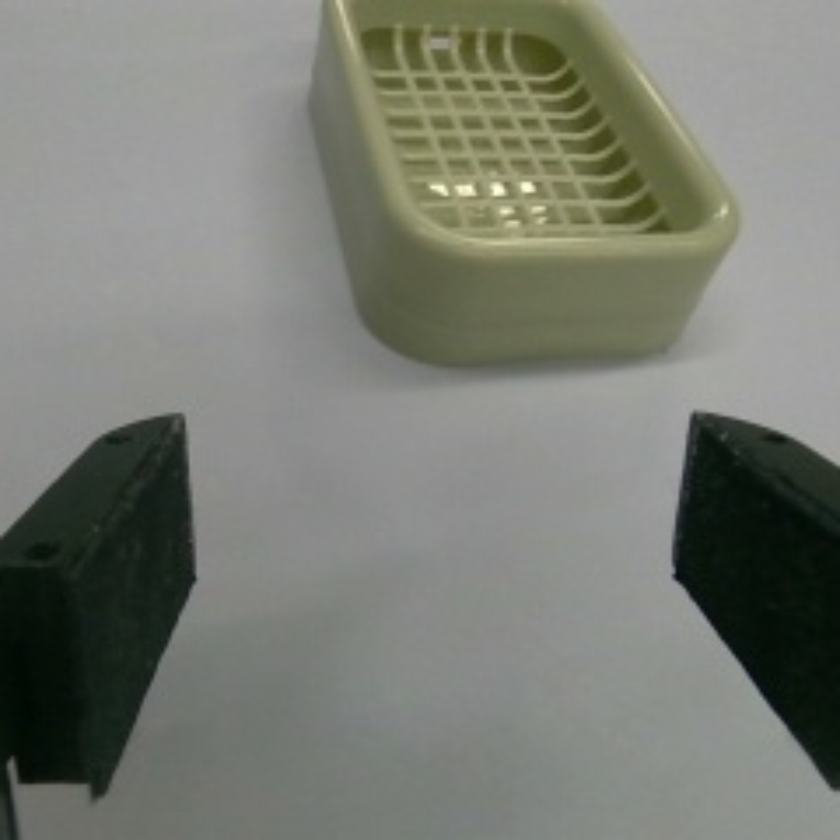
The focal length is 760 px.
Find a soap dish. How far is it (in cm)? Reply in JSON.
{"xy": [533, 211], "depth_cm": 18.5}
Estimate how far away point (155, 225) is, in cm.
19.3
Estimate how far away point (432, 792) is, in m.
0.122
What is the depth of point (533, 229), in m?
0.169
